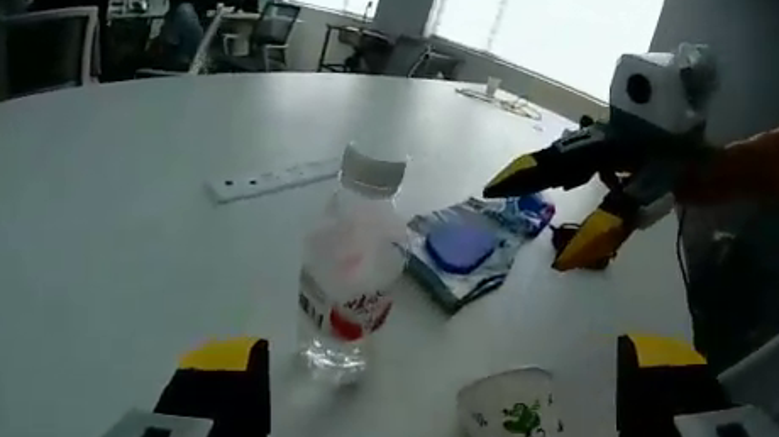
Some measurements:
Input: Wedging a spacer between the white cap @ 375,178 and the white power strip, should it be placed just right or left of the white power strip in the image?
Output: right
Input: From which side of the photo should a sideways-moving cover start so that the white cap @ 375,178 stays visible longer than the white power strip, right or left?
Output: left
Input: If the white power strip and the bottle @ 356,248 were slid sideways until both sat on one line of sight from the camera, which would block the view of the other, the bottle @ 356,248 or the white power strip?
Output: the bottle
